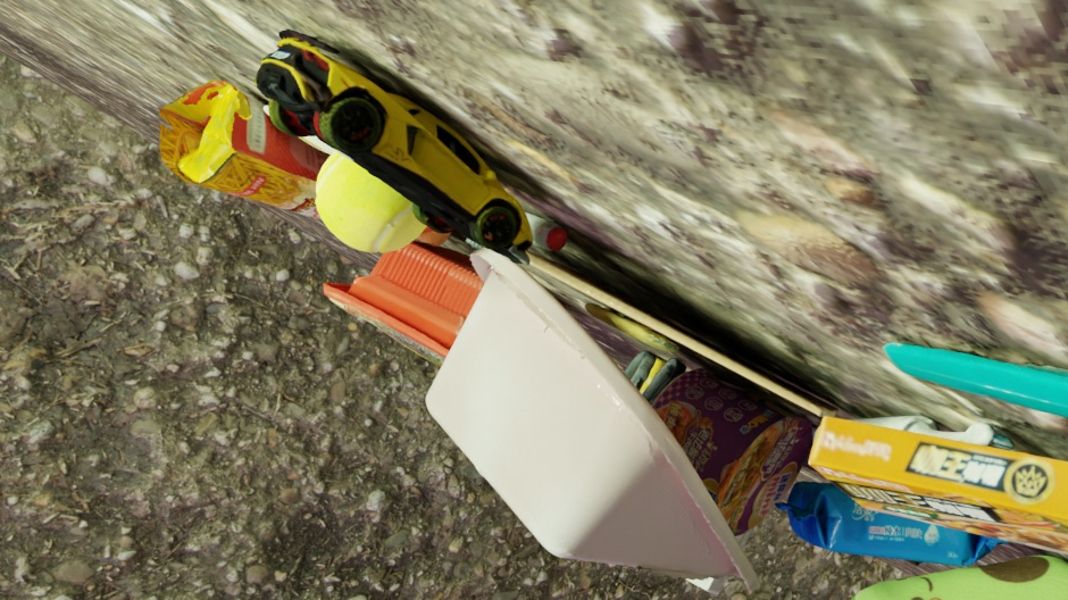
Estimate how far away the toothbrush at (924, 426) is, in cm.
55.5
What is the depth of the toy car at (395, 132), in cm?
48.7
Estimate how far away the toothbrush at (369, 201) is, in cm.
71.7
